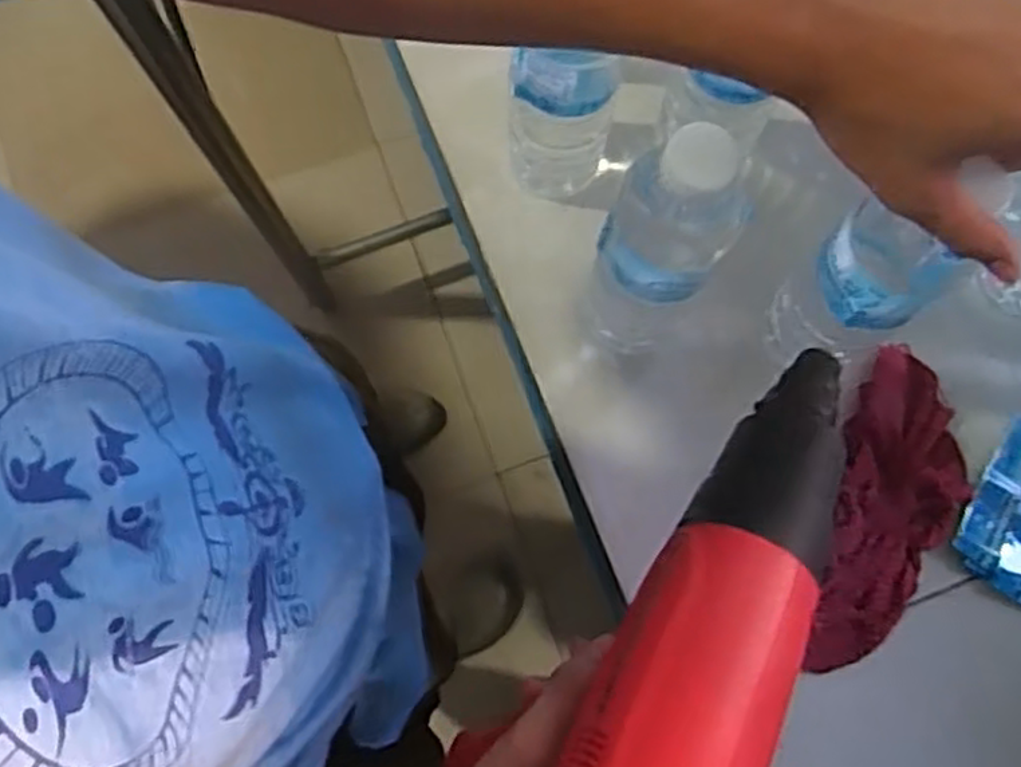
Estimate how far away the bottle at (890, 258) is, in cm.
46.4
